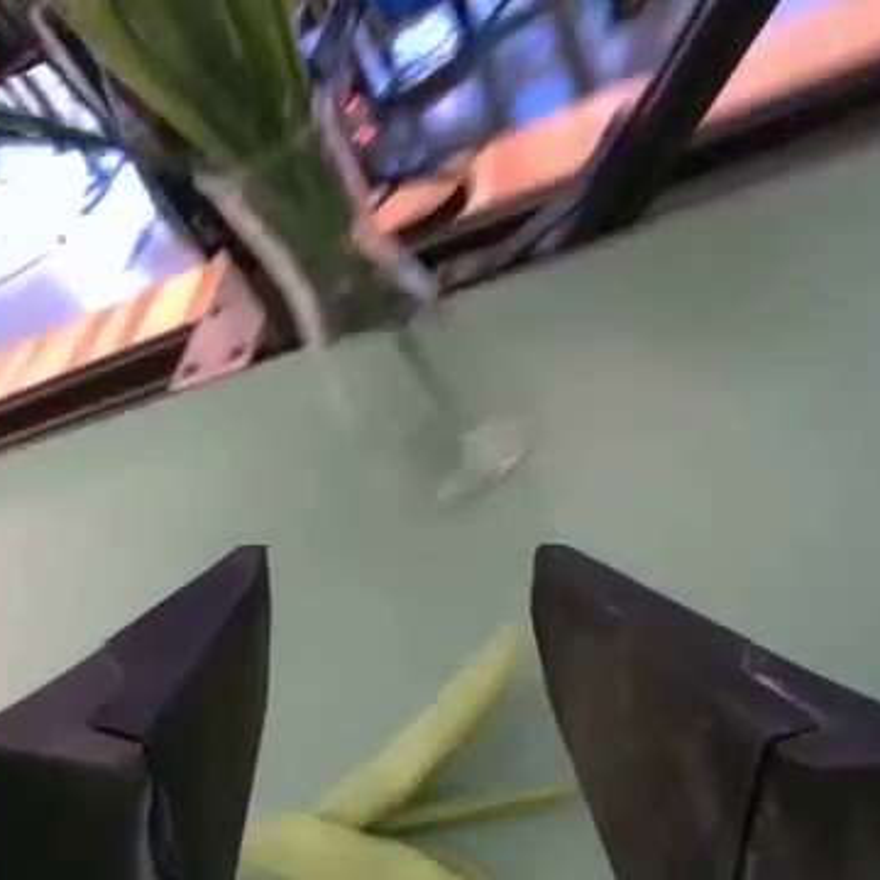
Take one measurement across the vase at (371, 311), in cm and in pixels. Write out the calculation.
True size ≈ 4.8 cm
Edges: (310, 349), (431, 275)
Size in pixels = sqrt((431 - 310)^2 + (349 - 275)^2) = 142 px
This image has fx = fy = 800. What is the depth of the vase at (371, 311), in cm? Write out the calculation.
Depth = focal length * true size / size in pixels = 800 * 4.8 / 142 = 27.0 cm
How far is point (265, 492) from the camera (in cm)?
34.0
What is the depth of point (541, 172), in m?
0.405
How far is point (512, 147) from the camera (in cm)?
45.9
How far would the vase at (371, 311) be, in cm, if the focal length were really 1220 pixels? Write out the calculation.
Depth = focal length * true size / size in pixels = 1220 * 4.8 / 142 = 41.2 cm
